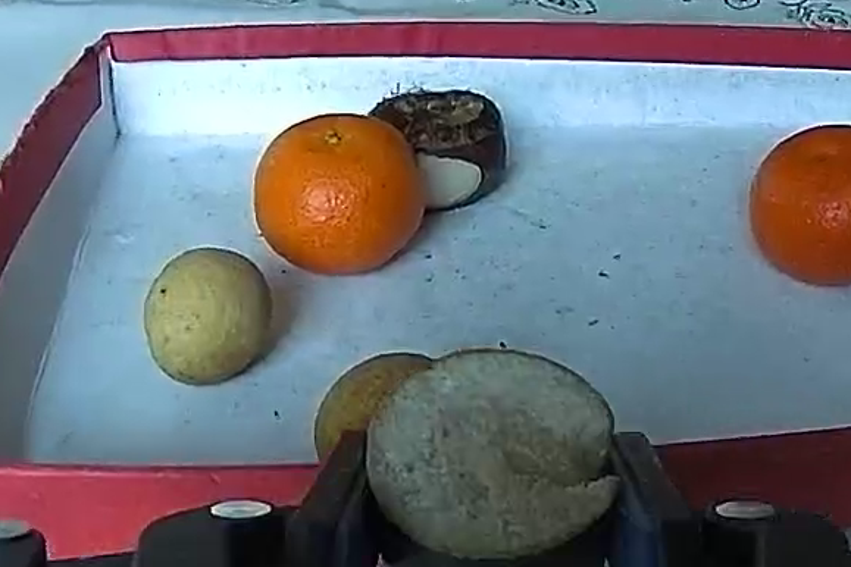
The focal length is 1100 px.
Query: Suppose a gust pushed the yellowish round fruit at <205, 306> leftward in the camera's view. Would that bring it nearer to the orange at <335, 193> side to side?
Result: No.
Query: Printing this photo line by line beginning at the top, would the orange at <335, 193> start printing earlier than the yellowish round fruit at <205, 306>?
Result: Yes.
Query: If you reflected this image in a mirror held along its side edge, would the reflection show the yellowish round fruit at <205, 306> to the right or left of the orange at <335, 193>?
Result: Right.
